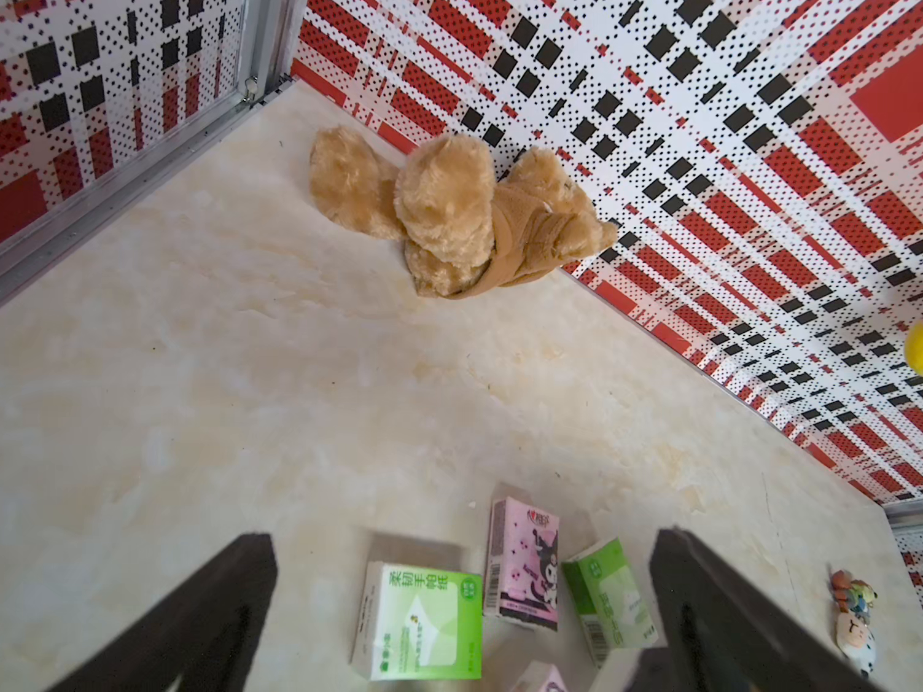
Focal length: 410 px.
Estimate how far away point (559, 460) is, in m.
0.398
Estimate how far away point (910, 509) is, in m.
0.701
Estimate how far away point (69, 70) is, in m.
0.271
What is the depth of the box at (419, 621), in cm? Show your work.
Real size ≈ 7.8 cm
Opposite edges: (358, 620), (481, 622)
Size in the image = √((481 - 358)² + (622 - 620)²) = 123 px
Distance = focal length × real size / size in the image = 410 × 7.8 / 123 = 26.0 cm
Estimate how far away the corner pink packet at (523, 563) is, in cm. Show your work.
Real size ≈ 5.5 cm
Opposite edges: (486, 561), (558, 565)
Size in the image = √((558 - 486)² + (565 - 561)²) = 72 px
Distance = focal length × real size / size in the image = 410 × 5.5 / 72 = 31.3 cm
